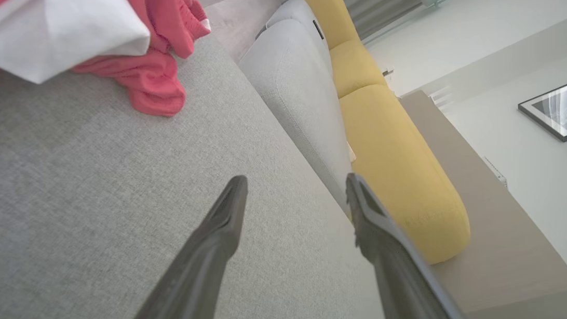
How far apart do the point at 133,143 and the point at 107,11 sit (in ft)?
0.292

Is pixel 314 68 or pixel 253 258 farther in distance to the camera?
pixel 314 68

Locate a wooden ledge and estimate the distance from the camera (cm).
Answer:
(487, 222), 95.5 cm

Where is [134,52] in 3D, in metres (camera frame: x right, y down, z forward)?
(-0.098, -0.071, 0.169)

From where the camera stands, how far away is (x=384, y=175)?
1013 millimetres

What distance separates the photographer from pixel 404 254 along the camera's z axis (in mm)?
66

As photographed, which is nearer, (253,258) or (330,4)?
(253,258)

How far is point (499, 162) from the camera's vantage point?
4.379 ft

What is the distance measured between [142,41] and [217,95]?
0.483 ft

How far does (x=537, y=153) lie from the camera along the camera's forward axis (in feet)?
4.081

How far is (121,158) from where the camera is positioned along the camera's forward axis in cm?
17.4

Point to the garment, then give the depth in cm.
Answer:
[134,30], 13.8 cm

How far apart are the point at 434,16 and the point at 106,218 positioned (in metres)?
3.591

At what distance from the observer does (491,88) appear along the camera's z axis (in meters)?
1.794

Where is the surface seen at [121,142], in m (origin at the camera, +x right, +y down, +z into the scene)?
(-0.112, -0.012, 0.178)

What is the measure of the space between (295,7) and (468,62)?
1355 mm

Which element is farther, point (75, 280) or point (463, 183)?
point (463, 183)

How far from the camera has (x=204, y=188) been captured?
22.7 cm

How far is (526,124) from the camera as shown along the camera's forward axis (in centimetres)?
140.5
